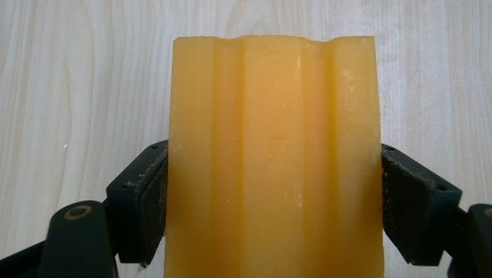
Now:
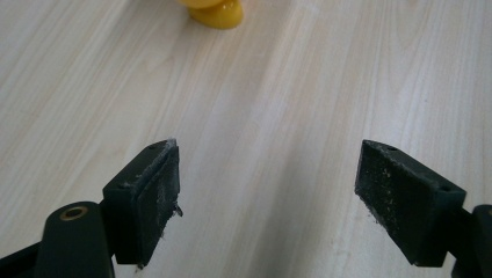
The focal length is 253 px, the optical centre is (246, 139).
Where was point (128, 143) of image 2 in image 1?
out of view
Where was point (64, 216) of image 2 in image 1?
on the gripper
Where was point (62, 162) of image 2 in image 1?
out of view
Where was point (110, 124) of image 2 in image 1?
out of view
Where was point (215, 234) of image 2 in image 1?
out of view
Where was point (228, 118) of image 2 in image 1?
out of view
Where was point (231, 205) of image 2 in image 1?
out of view
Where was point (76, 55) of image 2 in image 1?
out of view
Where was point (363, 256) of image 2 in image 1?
out of view
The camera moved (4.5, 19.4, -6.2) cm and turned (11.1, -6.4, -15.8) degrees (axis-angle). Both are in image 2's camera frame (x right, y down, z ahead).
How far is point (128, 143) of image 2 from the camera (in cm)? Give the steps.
Match in image 1: out of view, so can't triangulate
Depth ~ 18.1 cm
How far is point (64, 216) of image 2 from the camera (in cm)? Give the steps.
Match in image 1: it moves with the camera, so can't triangulate
Depth ~ 6.3 cm
